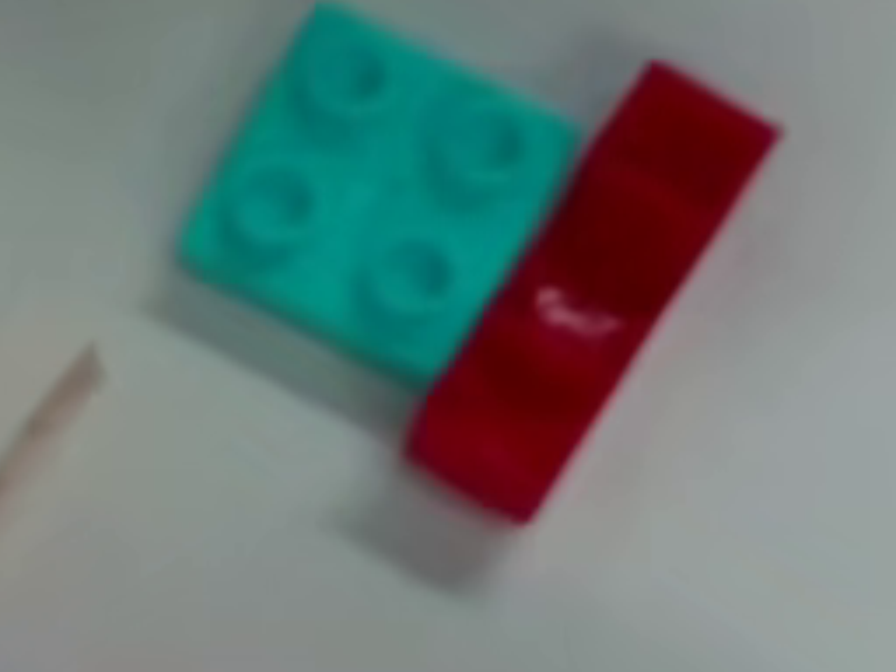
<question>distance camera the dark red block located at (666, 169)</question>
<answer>The depth is 9 in.</answer>
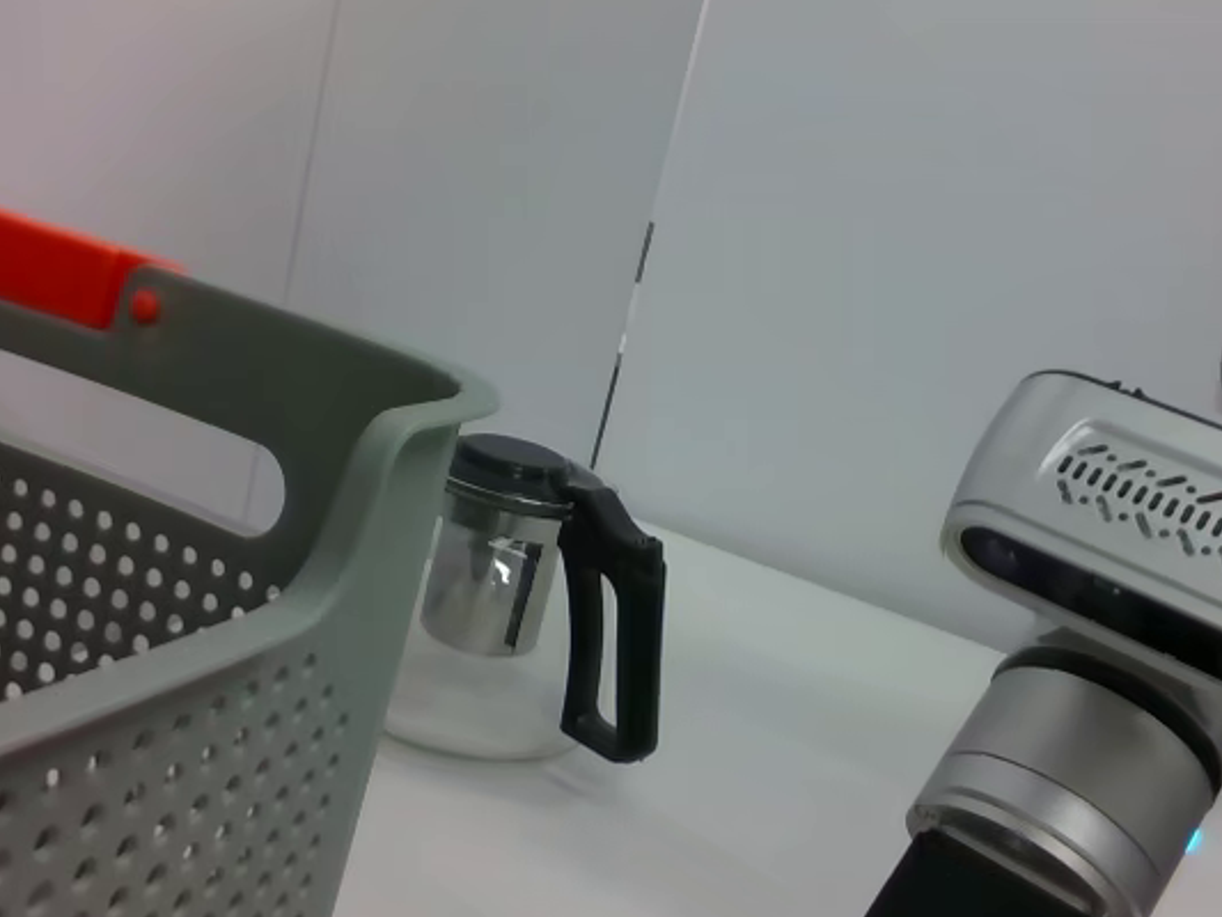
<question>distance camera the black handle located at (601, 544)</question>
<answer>The depth is 21 in.</answer>
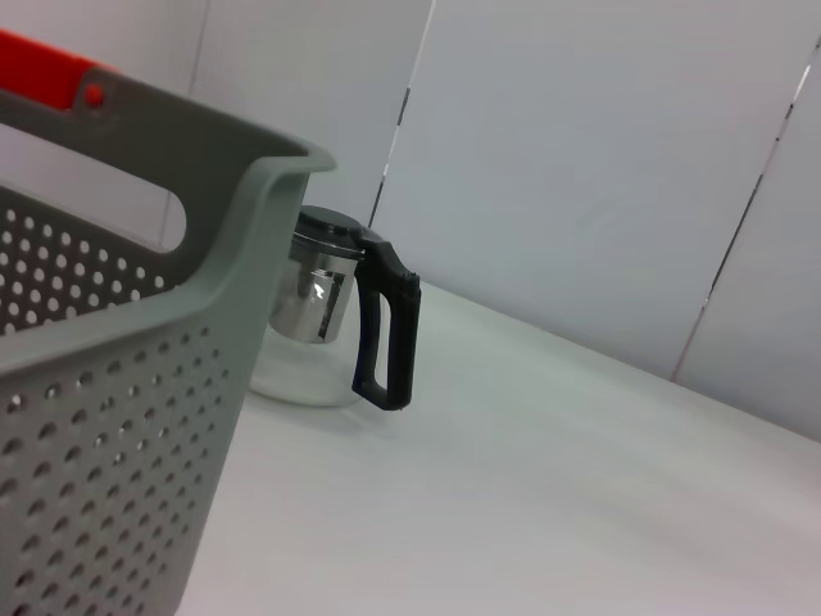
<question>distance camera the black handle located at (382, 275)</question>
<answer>The depth is 19 in.</answer>
